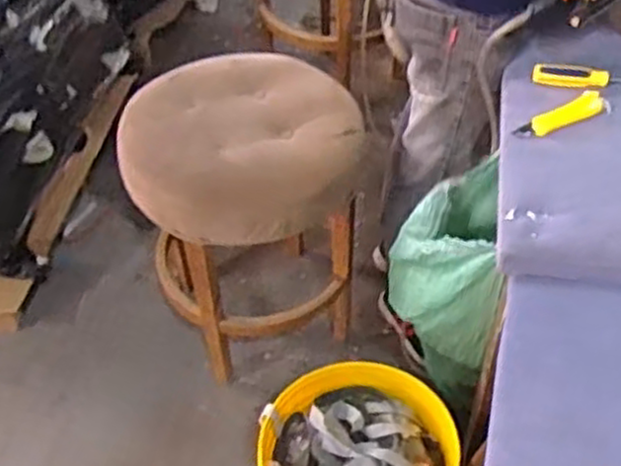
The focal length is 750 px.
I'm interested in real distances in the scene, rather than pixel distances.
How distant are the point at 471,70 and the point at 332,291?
615 mm

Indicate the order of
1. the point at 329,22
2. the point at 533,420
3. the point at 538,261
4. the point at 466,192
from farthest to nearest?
the point at 329,22, the point at 466,192, the point at 538,261, the point at 533,420

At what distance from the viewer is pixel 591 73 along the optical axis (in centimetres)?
115.4

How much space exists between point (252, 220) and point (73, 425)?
0.71 metres

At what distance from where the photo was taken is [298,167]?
139.8 cm

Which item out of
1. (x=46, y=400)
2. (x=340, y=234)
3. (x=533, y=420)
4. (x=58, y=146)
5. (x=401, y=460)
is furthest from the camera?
(x=58, y=146)

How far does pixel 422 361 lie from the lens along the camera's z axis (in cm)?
161.5

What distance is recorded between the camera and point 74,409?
176.8 cm

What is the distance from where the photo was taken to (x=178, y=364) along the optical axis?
5.903 feet

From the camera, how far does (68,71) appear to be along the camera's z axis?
2.03 meters

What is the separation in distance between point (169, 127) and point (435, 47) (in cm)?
50.4

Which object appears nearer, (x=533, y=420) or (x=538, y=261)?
(x=533, y=420)

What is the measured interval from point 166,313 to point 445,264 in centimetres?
92.4

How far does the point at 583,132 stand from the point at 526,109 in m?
0.11

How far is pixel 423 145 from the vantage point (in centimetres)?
139.0

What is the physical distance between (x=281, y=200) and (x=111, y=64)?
3.410ft

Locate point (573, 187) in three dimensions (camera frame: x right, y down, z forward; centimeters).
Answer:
(36.1, -6.4, 101.0)

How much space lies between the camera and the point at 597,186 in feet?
3.31

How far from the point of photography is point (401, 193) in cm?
151.8

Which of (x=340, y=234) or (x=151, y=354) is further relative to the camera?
(x=151, y=354)

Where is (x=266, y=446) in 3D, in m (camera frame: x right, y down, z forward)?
(-0.074, 0.360, 1.254)

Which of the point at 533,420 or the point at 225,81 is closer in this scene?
the point at 533,420

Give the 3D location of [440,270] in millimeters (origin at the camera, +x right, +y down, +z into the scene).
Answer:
(214, 61, 1214)
